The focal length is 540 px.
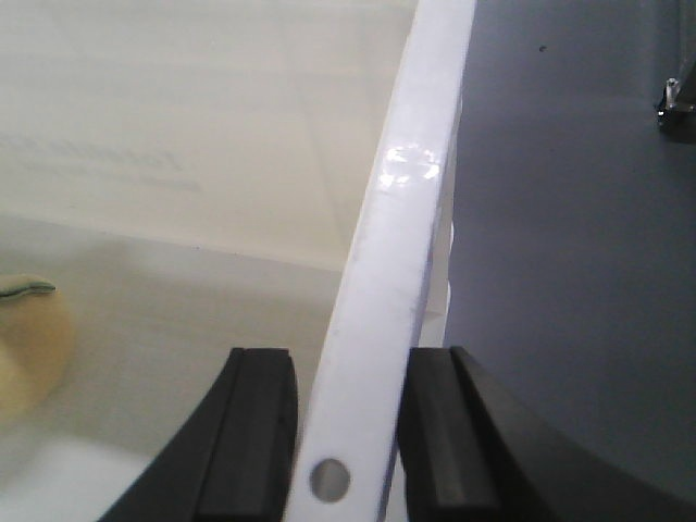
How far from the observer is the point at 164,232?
18.15 inches

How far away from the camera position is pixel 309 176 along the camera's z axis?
0.283 m

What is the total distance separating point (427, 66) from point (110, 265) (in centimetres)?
39.6

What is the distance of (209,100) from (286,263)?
214 mm

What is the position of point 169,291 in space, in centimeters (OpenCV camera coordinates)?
(-13.8, 3.8, 41.8)

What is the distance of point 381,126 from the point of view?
0.226 meters

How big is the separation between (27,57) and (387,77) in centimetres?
17.4

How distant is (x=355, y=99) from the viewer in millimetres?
214

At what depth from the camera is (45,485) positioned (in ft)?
1.058

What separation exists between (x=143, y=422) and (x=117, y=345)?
0.074 metres

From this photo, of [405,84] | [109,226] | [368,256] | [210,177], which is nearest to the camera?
[368,256]

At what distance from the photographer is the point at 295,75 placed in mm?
211

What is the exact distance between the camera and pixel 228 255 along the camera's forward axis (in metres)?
0.448

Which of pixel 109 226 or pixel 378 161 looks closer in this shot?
pixel 378 161

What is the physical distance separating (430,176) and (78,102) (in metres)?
0.203

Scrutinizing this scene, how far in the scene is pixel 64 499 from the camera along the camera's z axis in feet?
1.069

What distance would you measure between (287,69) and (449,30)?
0.267ft

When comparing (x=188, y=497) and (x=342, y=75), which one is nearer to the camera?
(x=188, y=497)

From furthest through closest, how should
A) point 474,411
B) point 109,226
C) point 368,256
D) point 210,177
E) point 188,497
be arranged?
point 109,226, point 210,177, point 368,256, point 474,411, point 188,497

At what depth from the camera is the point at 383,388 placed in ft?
0.309

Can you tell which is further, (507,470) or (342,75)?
(342,75)

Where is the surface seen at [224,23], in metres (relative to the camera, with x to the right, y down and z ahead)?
(-0.046, -0.082, 0.203)

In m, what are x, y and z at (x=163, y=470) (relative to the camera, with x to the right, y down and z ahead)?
(-0.025, 0.031, 0.073)
